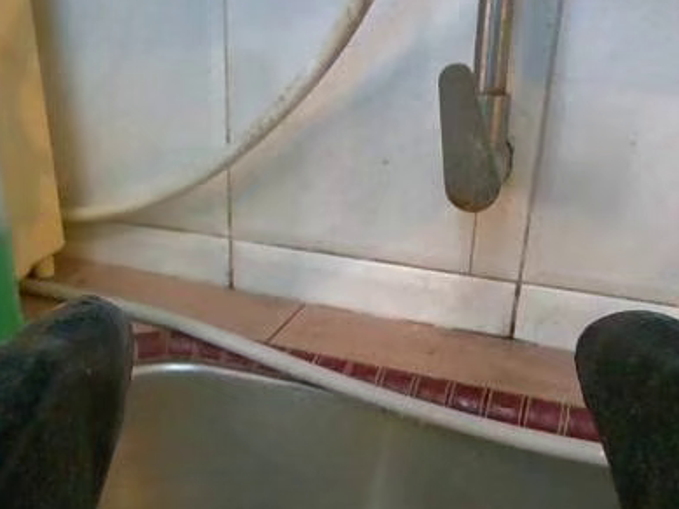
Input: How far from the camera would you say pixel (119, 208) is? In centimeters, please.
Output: 47.6 cm
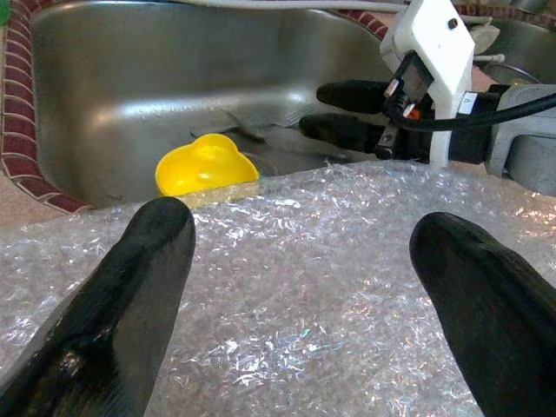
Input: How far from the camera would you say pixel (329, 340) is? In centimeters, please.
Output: 14.4 cm
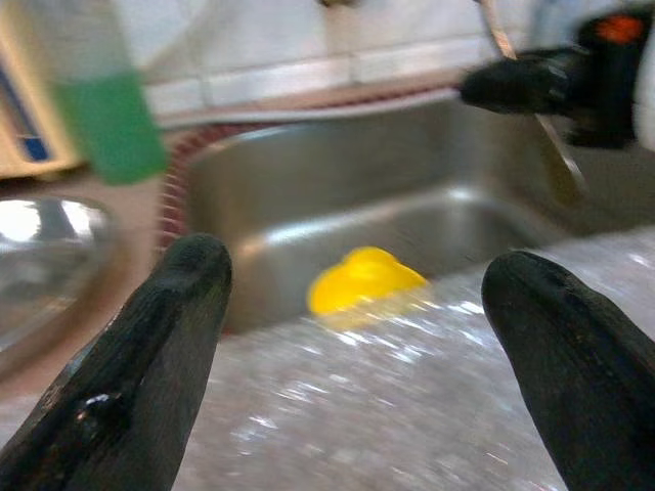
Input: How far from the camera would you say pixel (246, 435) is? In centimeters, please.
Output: 13.2 cm
